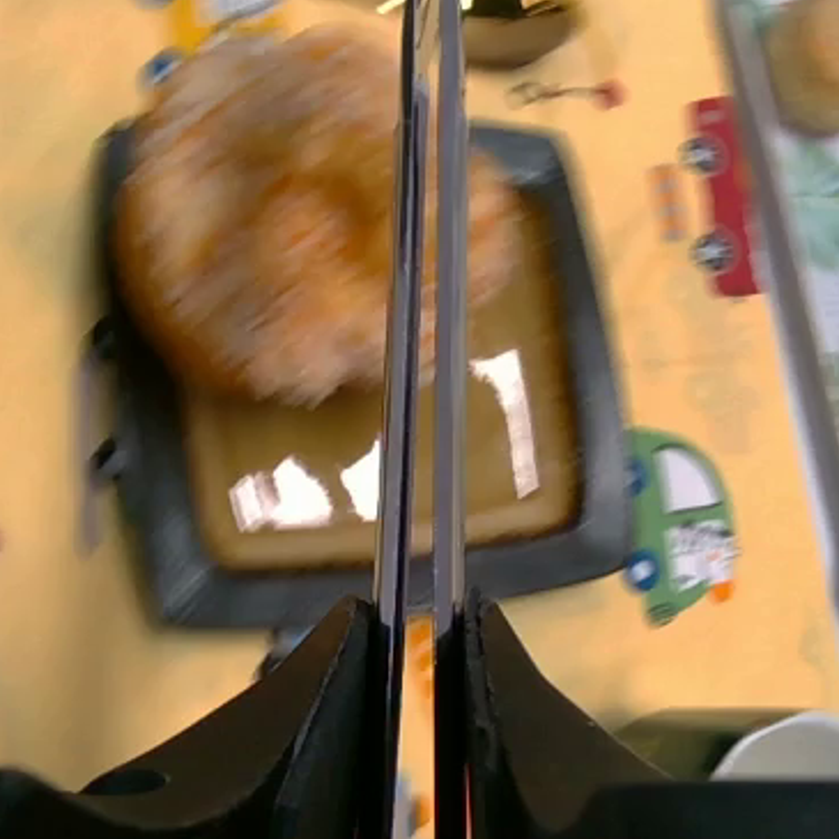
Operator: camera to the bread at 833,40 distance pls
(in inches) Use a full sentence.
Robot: The distance between the lens and the bread at 833,40 is 16.7 inches.
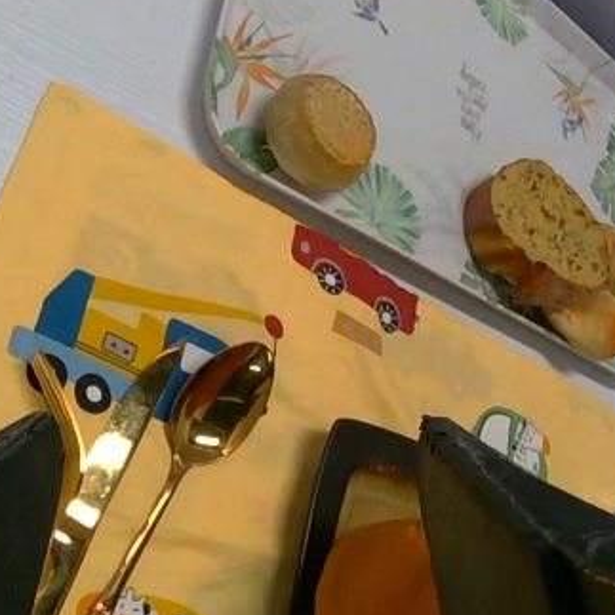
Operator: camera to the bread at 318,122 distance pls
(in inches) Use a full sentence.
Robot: The distance between the lens and the bread at 318,122 is 15.9 inches.
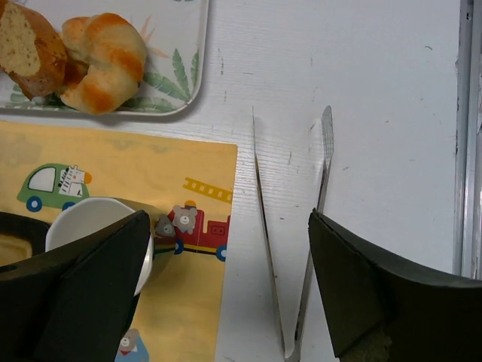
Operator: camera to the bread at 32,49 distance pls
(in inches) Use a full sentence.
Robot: The distance between the lens and the bread at 32,49 is 11.4 inches.
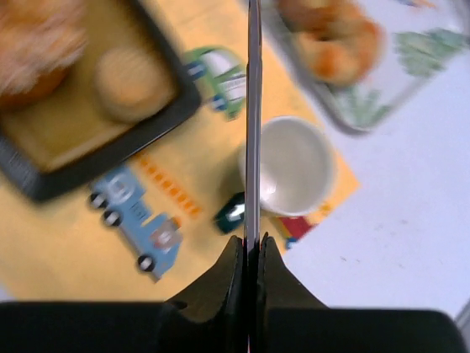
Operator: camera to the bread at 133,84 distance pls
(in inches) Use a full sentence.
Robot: The distance between the lens and the bread at 133,84 is 11.7 inches.
